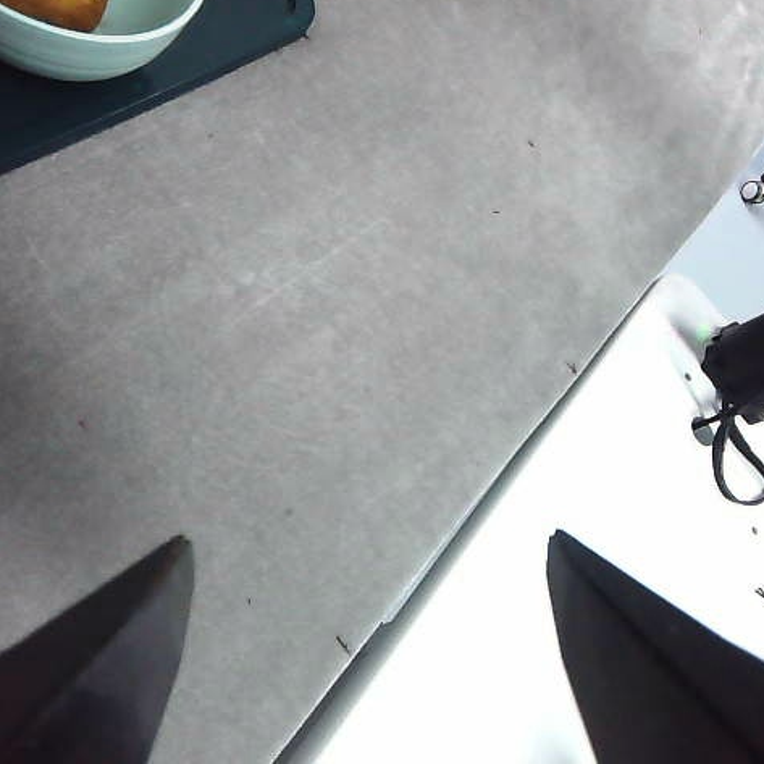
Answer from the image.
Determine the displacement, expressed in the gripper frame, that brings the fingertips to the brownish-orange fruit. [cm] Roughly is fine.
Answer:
Head 13 centimetres left, 11 centimetres up and 24 centimetres forward.
